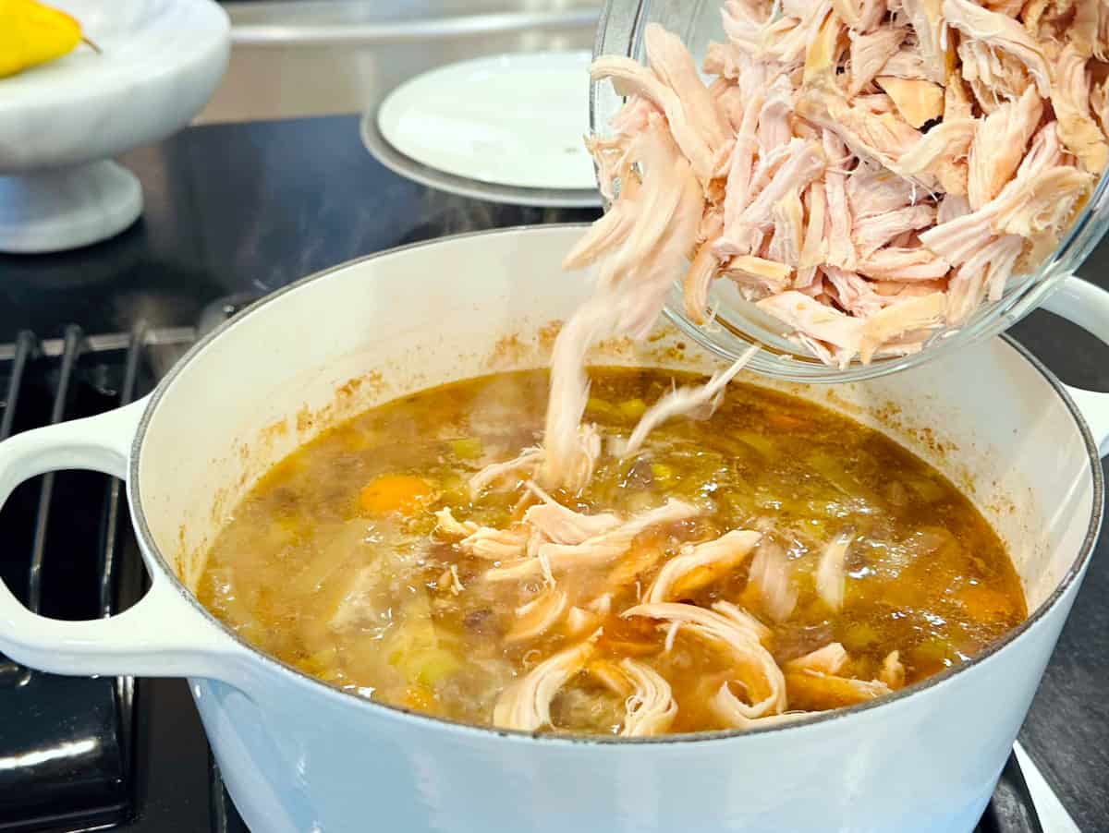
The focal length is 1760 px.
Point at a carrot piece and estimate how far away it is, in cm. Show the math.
Location: (396, 494)
Opposite edges: (359, 498), (434, 490)
Size in the image = sqrt((434 - 359)**2 + (498 - 490)**2) = 75 px
True size ~ 2.5 cm
Depth = focal length * true size / size in the image = 1760 * 2.5 / 75 = 58.7 cm
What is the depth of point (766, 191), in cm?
49.1
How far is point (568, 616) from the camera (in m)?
0.506
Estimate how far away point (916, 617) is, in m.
0.520
